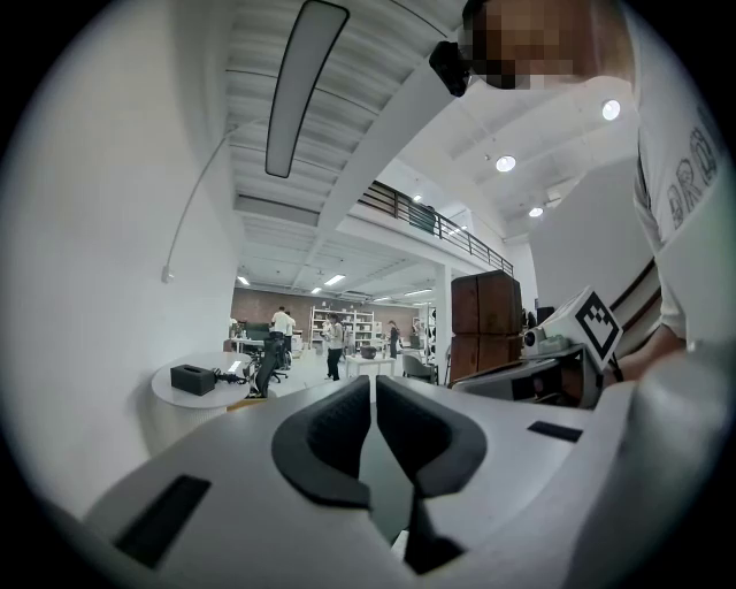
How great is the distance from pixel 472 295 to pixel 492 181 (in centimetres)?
652.0

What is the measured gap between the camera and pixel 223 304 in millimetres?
1958

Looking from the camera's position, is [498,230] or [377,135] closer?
[377,135]

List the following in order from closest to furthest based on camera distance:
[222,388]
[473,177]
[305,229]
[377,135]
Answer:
[222,388], [377,135], [305,229], [473,177]

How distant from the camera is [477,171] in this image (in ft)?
13.594

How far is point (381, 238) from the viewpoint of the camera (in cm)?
254.7

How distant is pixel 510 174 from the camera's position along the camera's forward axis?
372.5cm

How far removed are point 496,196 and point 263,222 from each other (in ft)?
23.295

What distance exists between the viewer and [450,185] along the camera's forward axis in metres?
4.238

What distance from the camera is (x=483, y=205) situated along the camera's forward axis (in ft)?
16.947

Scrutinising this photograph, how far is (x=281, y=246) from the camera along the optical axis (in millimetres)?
3317

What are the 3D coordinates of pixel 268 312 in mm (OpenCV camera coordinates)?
(-3575, 715, 5730)

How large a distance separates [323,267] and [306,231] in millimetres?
1809

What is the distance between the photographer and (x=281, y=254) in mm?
3730

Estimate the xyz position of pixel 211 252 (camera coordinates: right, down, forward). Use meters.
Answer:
(-1.541, -0.394, 1.339)

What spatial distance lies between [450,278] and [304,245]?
298.6 cm

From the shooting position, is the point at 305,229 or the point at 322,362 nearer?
the point at 305,229
